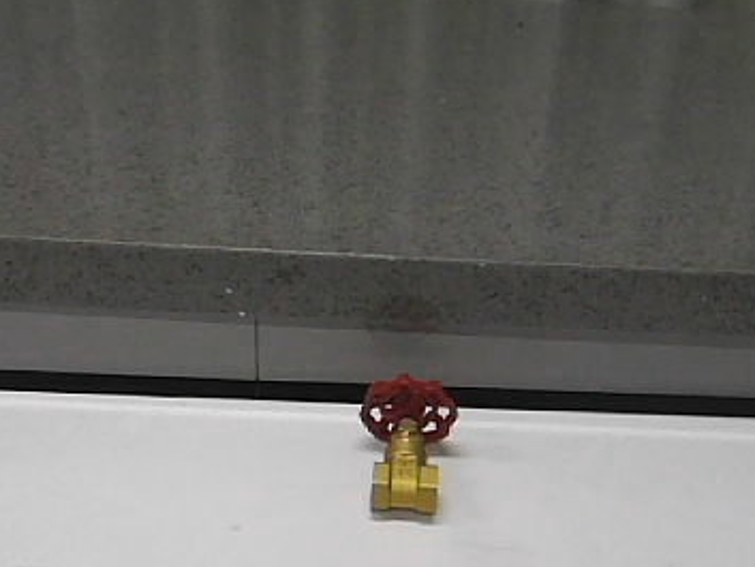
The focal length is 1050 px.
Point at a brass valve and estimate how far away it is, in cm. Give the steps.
Position in the image: (405, 478)
Edges: (379, 464), (437, 468)
Size in the image = sqrt((437 - 379)^2 + (468 - 464)^2) = 58 px
Actual size ≈ 2.9 cm
Distance = focal length * actual size / size in the image = 1050 * 2.9 / 58 = 52.5 cm
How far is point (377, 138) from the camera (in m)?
0.70
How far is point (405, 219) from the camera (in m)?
0.60
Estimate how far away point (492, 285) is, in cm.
56.6
